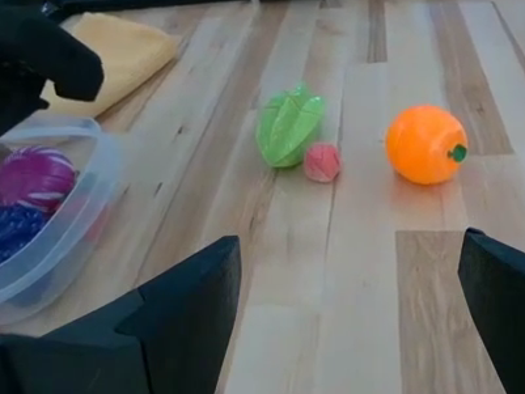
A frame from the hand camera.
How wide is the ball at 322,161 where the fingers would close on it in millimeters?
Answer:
26
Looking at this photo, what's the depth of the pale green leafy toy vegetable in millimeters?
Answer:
333
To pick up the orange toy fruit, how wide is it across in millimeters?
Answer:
54
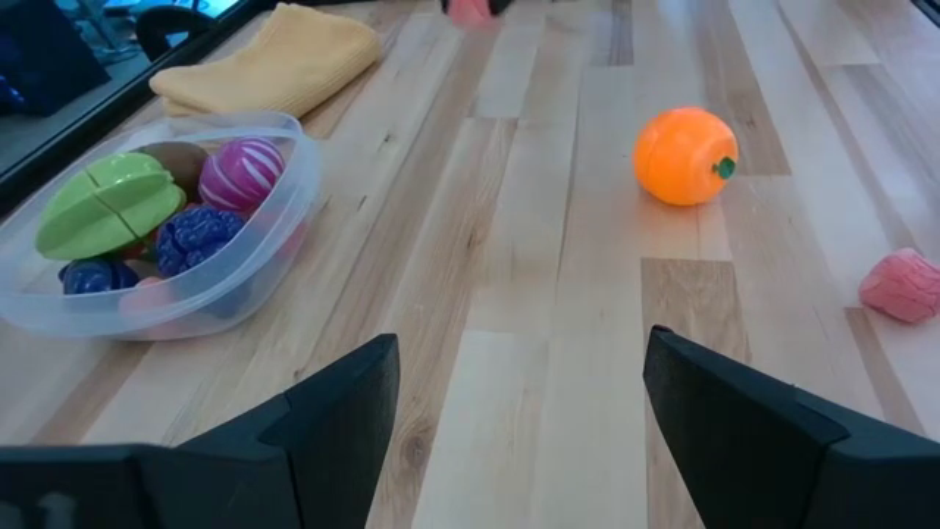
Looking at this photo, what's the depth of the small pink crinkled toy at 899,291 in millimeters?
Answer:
209
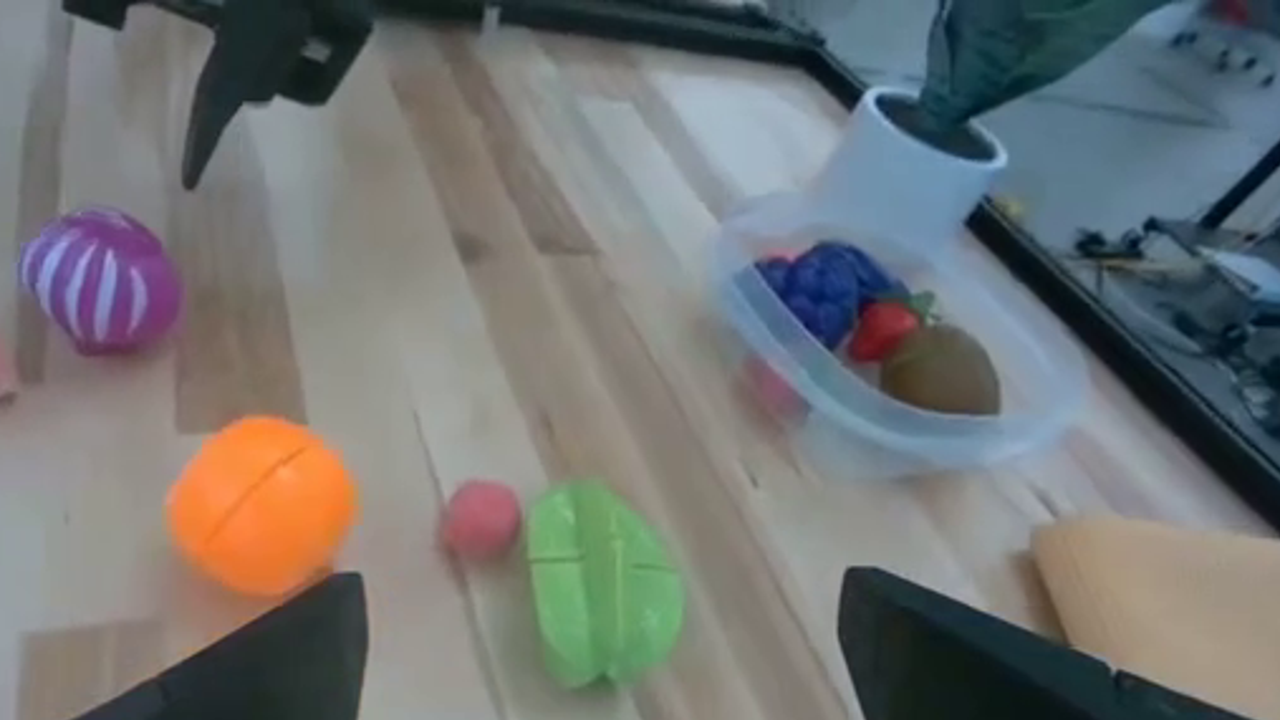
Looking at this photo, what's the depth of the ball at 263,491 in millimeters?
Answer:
227
